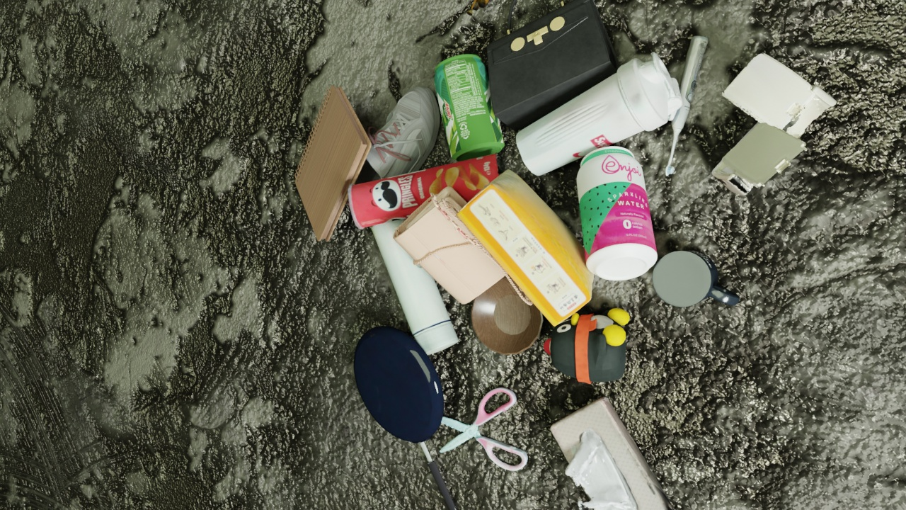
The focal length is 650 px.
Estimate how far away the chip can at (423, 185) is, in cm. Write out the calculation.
Edge pixels: (350, 207), (499, 174)
Actual size across the view ≈ 23.3 cm
Apparent size = √((499 − 350)² + (207 − 174)²) = 153 px
Distance = focal length × actual size / apparent size = 650 × 23.3 / 153 = 99.0 cm
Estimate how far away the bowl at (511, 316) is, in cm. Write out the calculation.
Edge pixels: (479, 295), (530, 346)
Actual size across the view ≈ 11.0 cm
Apparent size = √((530 − 479)² + (346 − 295)²) = 72 px
Distance = focal length × actual size / apparent size = 650 × 11.0 / 72 = 99.3 cm
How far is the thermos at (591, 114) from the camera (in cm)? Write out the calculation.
Edge pixels: (522, 160), (674, 78)
Actual size across the view ≈ 23.8 cm
Apparent size = √((674 − 522)² + (160 − 78)²) = 173 px
Distance = focal length × actual size / apparent size = 650 × 23.8 / 173 = 89.4 cm
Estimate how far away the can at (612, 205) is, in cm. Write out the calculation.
Edge pixels: (604, 146), (625, 280)
Actual size across the view ≈ 17.9 cm
Apparent size = √((625 − 604)² + (280 − 146)²) = 136 px
Distance = focal length × actual size / apparent size = 650 × 17.9 / 136 = 85.6 cm
